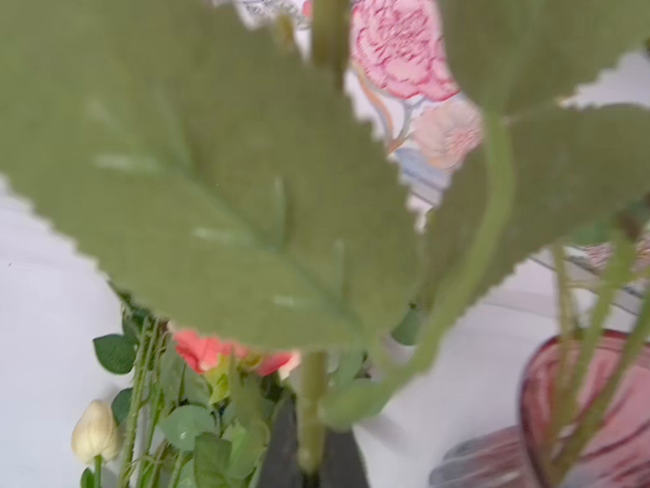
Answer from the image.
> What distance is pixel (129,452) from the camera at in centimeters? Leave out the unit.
36.7
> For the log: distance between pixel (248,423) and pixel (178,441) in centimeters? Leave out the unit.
5.8
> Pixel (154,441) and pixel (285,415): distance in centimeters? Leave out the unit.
33.3
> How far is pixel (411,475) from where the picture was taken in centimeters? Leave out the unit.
39.2
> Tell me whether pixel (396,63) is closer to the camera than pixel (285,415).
no
